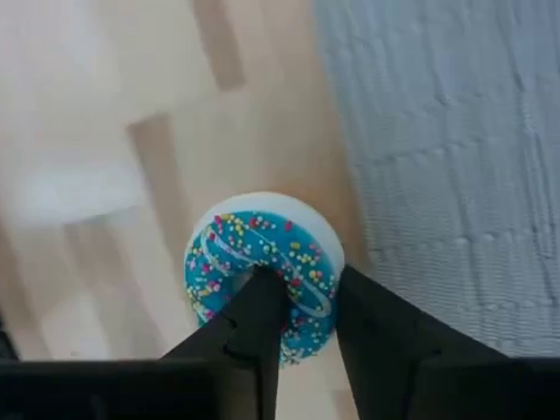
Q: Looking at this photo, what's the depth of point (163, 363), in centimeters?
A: 3.5
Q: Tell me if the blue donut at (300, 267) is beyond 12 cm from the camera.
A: no
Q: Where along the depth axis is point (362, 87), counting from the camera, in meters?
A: 0.099
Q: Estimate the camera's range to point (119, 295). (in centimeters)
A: 14.3
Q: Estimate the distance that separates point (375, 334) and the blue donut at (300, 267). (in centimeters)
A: 2.8
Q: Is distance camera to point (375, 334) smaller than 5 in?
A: yes
